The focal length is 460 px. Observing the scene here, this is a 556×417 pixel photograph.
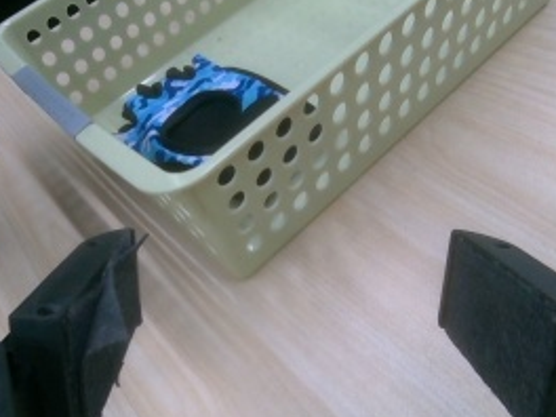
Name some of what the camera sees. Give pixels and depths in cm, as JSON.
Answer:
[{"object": "glove", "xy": [186, 114], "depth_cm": 26.8}]

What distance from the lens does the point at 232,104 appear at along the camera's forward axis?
0.272 m

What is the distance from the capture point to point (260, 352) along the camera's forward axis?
19.9 centimetres

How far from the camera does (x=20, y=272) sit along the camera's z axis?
0.256 meters

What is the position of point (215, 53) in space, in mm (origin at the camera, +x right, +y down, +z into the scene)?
(-48, -117, 347)

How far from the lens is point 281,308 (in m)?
0.210

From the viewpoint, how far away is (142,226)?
0.846ft

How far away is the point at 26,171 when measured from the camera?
31.2cm

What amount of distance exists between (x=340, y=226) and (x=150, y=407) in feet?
0.400

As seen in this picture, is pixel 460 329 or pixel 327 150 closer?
pixel 460 329

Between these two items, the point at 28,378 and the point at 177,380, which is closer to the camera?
the point at 28,378

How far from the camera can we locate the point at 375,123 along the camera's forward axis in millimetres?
225

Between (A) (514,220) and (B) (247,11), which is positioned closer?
(A) (514,220)

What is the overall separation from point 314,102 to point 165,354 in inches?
5.14

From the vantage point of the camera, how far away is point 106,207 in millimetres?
274

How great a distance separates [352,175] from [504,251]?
15.0cm

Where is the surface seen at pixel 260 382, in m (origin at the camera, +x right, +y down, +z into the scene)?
(-0.008, 0.073, 0.191)

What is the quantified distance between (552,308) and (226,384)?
0.150 metres
